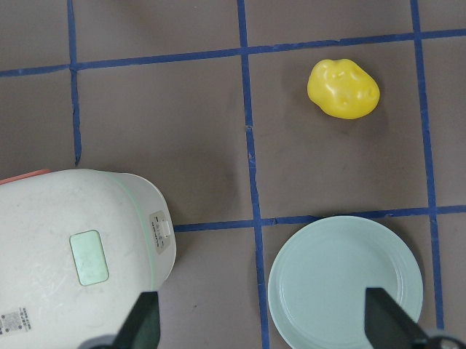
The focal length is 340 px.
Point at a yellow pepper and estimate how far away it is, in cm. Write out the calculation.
Position in the image: (344, 88)
Edge pixels: (315, 66), (369, 113)
Span in the image = √((369 − 315)² + (113 − 66)²) = 72 px
Real span ≈ 9.4 cm
Depth = focal length × real span / span in the image = 340 × 9.4 / 72 = 44.4 cm
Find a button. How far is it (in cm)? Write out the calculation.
Position in the image: (88, 257)
Edge pixels: (82, 232), (95, 283)
Span in the image = √((95 − 82)² + (283 − 232)²) = 53 px
Real span ≈ 4.5 cm
Depth = focal length × real span / span in the image = 340 × 4.5 / 53 = 28.9 cm
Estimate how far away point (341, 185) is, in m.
0.465
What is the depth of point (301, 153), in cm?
46.8
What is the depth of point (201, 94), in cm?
47.4
